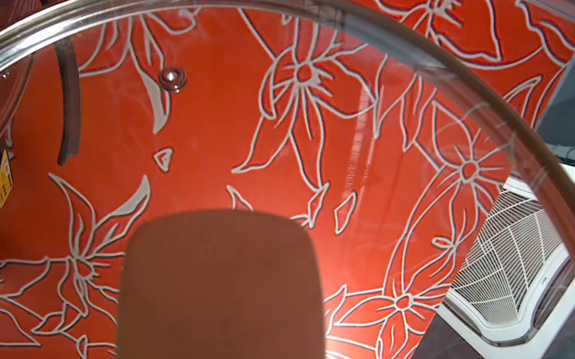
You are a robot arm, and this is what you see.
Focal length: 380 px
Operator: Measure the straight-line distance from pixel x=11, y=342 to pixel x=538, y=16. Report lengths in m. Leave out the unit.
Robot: 1.129
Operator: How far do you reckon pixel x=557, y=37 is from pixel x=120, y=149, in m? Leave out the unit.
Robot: 0.785
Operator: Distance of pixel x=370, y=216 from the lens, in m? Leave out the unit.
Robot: 0.767
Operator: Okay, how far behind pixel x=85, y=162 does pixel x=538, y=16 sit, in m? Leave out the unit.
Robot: 0.135
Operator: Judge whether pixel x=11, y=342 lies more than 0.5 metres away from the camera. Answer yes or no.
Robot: yes
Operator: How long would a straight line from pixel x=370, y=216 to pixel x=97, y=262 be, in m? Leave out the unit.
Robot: 0.535
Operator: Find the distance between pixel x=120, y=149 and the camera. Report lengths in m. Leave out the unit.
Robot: 0.636
